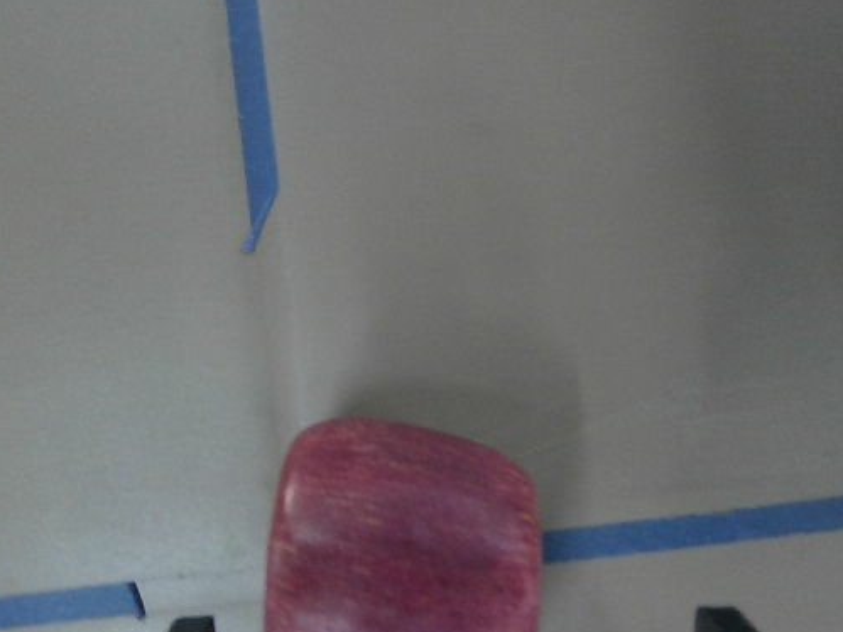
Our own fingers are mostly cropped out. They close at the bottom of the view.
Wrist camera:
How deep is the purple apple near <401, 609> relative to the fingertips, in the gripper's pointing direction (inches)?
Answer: 0.9 inches
